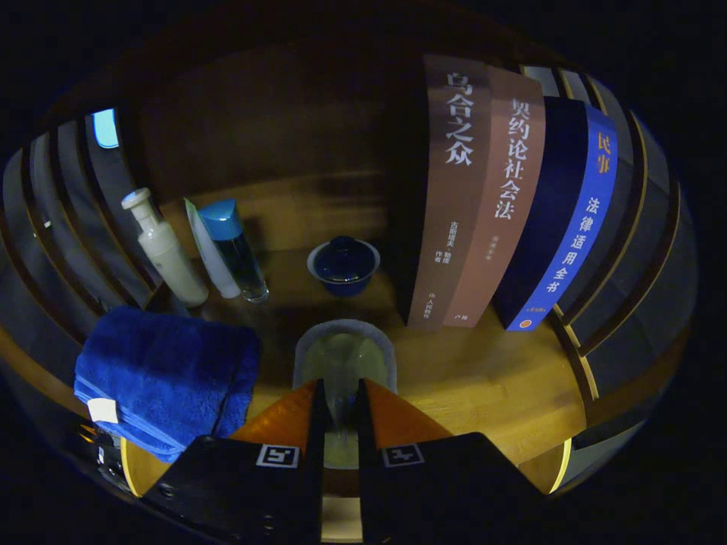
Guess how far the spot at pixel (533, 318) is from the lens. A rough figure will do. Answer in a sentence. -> The camera is separated from the spot at pixel (533, 318) by 8 inches.
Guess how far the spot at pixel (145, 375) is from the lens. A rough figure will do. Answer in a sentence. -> The camera is separated from the spot at pixel (145, 375) by 5 inches.
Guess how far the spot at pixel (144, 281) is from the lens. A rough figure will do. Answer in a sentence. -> The camera is separated from the spot at pixel (144, 281) by 10 inches.
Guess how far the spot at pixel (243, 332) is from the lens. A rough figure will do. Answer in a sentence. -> The camera is separated from the spot at pixel (243, 332) by 7 inches.
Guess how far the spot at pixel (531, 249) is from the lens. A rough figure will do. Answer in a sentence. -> The camera is separated from the spot at pixel (531, 249) by 7 inches.
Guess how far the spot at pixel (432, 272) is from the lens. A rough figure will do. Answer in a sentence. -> The camera is separated from the spot at pixel (432, 272) by 7 inches.
